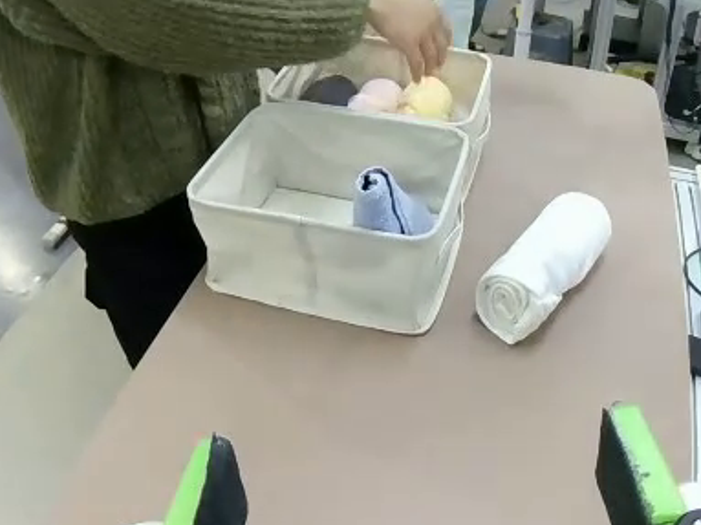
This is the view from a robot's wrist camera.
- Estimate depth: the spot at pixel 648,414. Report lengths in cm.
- around 63.8 centimeters
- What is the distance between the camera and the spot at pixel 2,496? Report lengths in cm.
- around 147.7 centimeters
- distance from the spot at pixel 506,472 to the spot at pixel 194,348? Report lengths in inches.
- around 14.0 inches
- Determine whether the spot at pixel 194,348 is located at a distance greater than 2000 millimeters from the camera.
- no
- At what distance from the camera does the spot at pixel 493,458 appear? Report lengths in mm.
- around 612 millimeters
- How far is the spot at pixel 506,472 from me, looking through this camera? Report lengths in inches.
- around 23.6 inches
